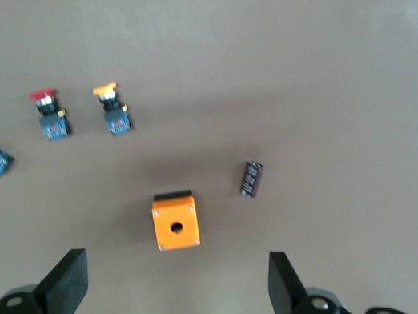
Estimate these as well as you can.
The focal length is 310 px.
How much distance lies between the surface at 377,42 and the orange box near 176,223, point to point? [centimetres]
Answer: 47.3
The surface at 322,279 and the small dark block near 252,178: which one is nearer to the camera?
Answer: small dark block near 252,178
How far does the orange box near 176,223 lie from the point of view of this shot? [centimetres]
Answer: 54.4
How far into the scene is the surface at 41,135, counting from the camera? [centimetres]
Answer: 51.4
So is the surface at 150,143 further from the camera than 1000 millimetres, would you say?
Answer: Nope.
